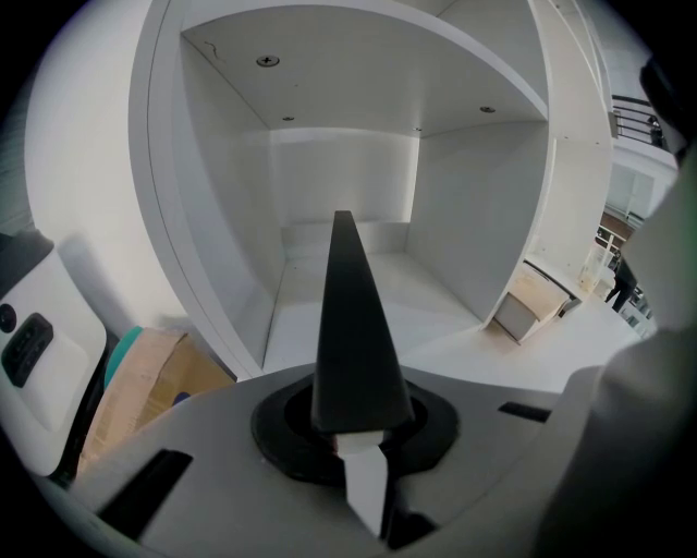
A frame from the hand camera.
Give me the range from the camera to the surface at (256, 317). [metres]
Roughly 0.141 metres
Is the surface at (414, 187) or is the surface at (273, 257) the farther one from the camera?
The surface at (414, 187)
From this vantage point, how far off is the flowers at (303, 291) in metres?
Not in this picture
